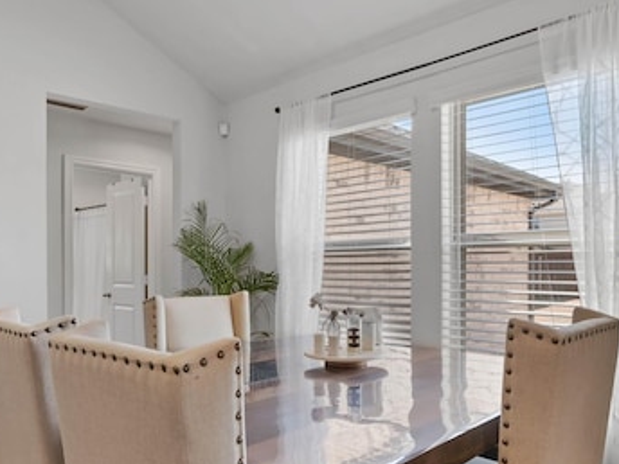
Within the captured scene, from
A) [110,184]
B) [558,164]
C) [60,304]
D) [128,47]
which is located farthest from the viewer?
[110,184]

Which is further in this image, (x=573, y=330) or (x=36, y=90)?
(x=36, y=90)

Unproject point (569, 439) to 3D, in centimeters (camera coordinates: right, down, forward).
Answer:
(63, 50, 127)

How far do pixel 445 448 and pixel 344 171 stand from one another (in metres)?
2.48

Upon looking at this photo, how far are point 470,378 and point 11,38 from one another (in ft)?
10.0

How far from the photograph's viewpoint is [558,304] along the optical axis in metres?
2.47

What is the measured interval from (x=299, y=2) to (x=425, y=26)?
0.71 metres

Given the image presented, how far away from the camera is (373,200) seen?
334 centimetres

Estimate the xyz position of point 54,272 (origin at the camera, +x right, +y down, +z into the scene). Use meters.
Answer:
(-2.17, 0.36, 4.65)

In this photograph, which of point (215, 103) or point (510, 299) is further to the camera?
point (215, 103)

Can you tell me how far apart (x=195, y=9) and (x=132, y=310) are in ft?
8.32

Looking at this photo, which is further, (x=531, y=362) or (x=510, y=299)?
(x=510, y=299)

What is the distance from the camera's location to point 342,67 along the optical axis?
3433mm

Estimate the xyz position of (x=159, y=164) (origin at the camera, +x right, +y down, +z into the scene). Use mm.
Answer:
(-1419, -627, 5210)

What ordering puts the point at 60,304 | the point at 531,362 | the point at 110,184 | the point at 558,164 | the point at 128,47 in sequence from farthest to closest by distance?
the point at 110,184 > the point at 60,304 > the point at 128,47 > the point at 558,164 > the point at 531,362

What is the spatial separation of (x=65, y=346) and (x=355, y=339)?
122cm

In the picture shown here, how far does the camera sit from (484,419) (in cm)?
135

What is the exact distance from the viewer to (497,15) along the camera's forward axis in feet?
8.85

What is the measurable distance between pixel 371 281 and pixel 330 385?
162 centimetres

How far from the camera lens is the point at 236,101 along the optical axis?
4184 millimetres

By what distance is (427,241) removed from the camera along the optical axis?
297 centimetres

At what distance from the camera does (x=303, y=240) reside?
11.5 ft

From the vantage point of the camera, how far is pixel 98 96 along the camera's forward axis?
350cm
